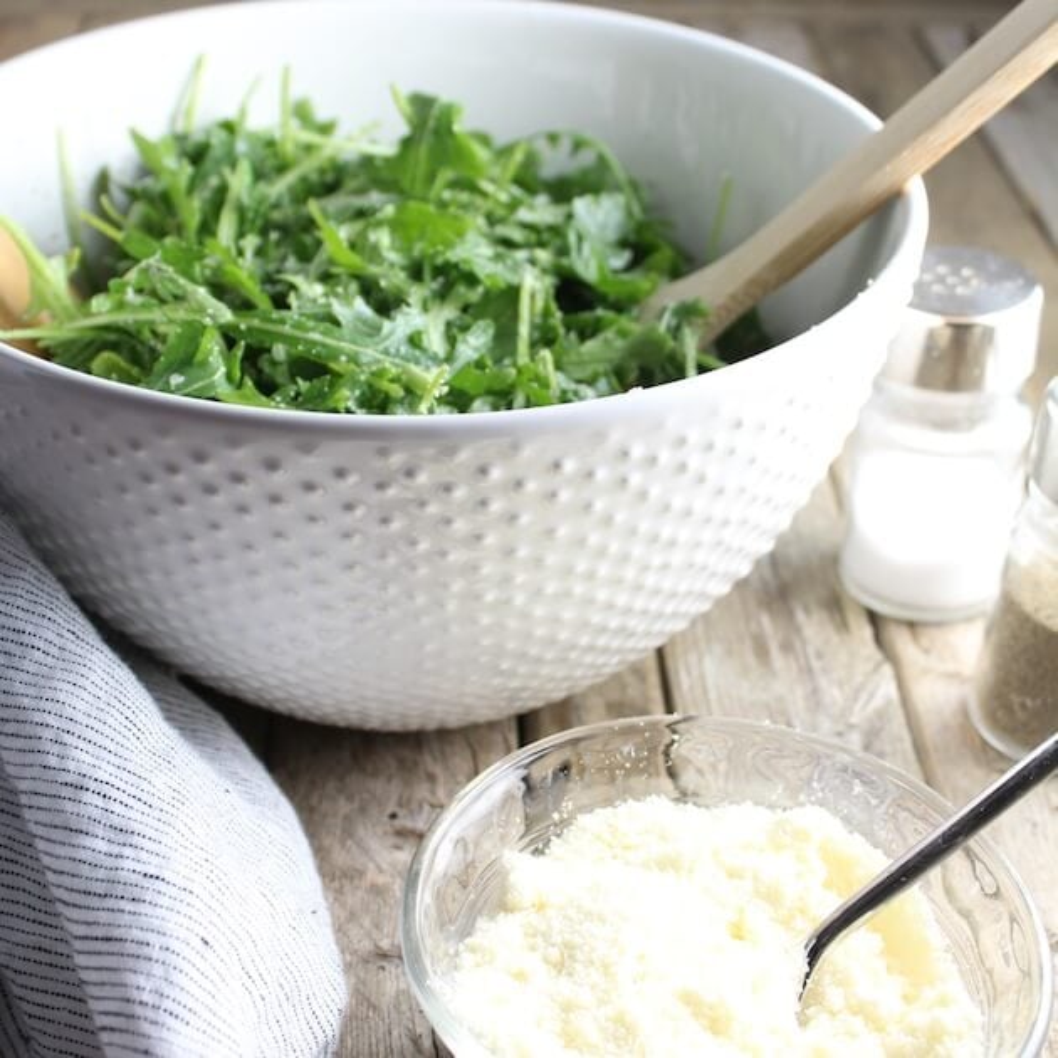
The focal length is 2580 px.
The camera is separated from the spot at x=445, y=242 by 60 centimeters.
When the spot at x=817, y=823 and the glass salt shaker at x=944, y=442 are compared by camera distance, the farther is the glass salt shaker at x=944, y=442.
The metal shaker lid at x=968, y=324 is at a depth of 61 centimeters.
